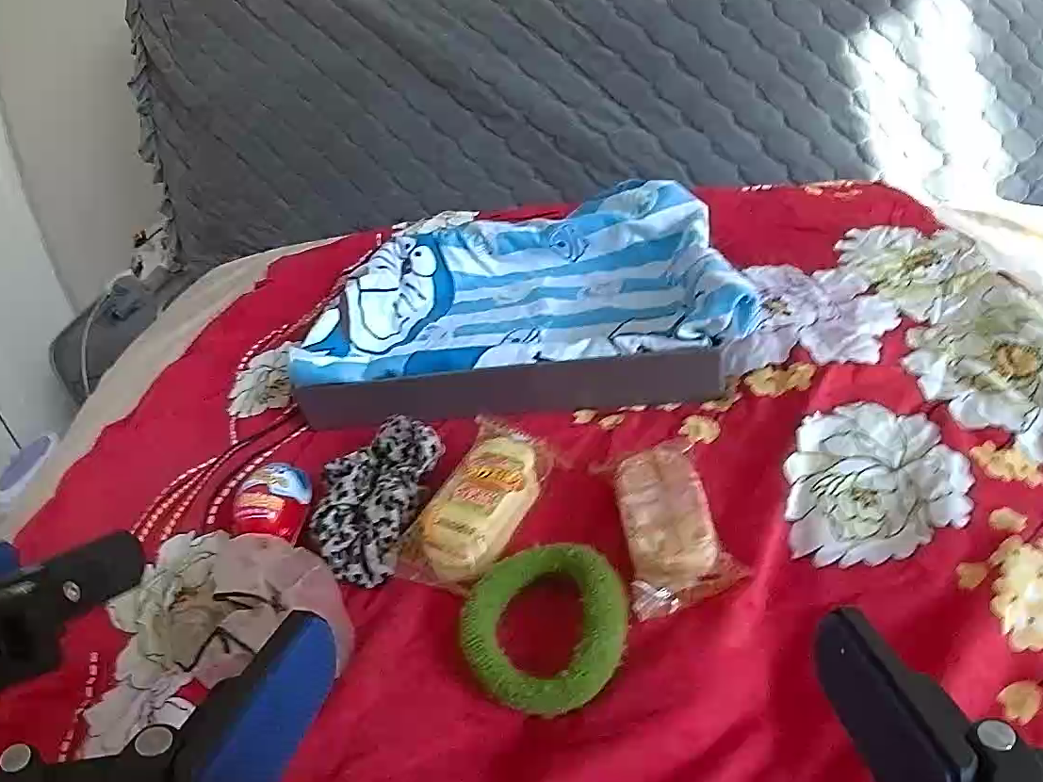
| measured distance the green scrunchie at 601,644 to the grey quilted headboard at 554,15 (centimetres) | 71.6 |
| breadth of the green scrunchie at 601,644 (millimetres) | 74 |
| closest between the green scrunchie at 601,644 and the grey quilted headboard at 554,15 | green scrunchie |
